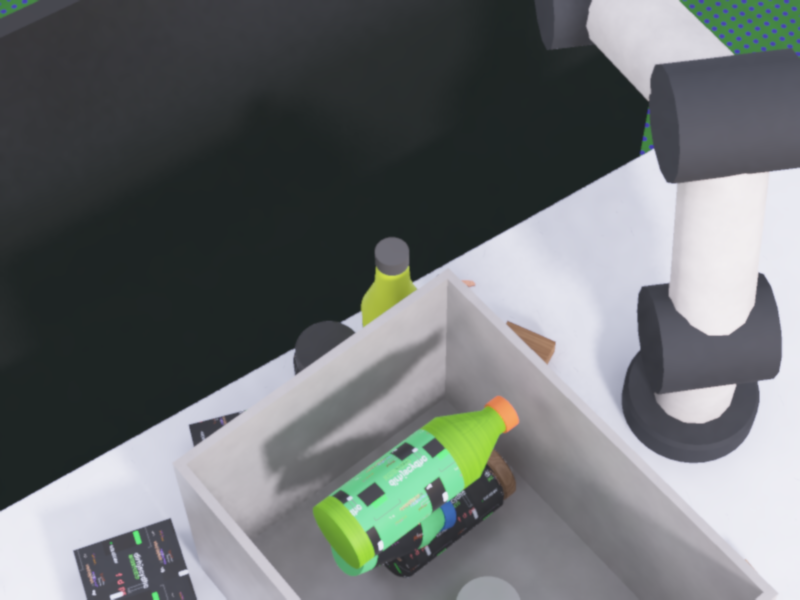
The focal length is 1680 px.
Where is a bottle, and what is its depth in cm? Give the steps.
Location: (411, 481)
Opposite edges: (329, 543), (512, 407)
Apparent size = √((512 - 329)² + (543 - 407)²) = 228 px
True size ≈ 19.5 cm
Depth = focal length · true size / apparent size = 1680 · 19.5 / 228 = 143.7 cm
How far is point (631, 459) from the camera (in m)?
1.39
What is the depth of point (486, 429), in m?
1.43
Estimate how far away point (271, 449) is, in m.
1.48
